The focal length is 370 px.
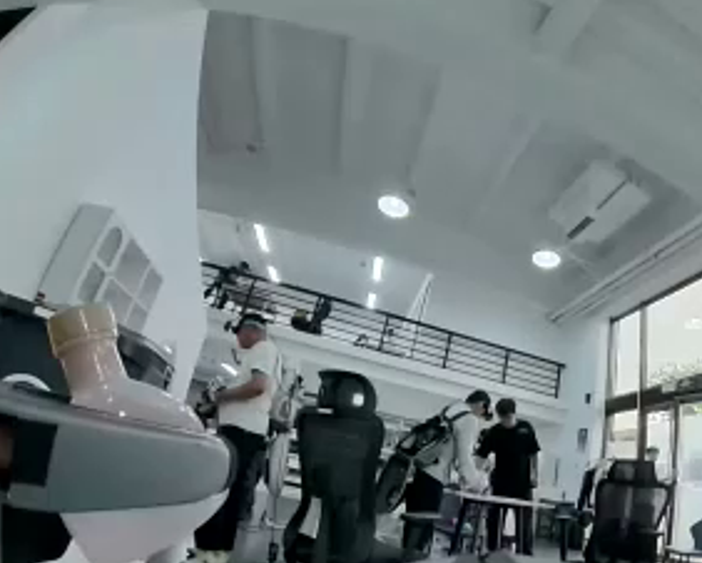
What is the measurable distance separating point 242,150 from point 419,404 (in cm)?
594.9

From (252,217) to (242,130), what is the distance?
1614 mm

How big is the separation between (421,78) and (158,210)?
3.941 m

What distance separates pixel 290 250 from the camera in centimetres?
823.9

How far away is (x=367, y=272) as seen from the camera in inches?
319.55

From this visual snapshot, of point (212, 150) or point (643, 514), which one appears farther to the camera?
point (212, 150)

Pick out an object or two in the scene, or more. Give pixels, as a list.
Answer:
- bottle (108, 374)

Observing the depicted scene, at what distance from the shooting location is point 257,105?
6764mm

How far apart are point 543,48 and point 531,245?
6180 mm

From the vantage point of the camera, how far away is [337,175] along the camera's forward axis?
7.580 metres

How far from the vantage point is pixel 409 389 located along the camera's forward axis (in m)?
6.580

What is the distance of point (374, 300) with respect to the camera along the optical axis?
324.40 inches

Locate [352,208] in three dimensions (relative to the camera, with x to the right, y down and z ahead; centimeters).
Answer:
(-0.2, -141.6, 757.3)

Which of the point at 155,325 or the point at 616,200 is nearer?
the point at 155,325

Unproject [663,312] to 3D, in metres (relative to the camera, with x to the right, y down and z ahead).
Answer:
(4.983, 0.291, 4.728)

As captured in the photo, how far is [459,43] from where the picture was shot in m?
1.412

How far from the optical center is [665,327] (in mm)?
4539

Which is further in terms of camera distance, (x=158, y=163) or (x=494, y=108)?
(x=494, y=108)
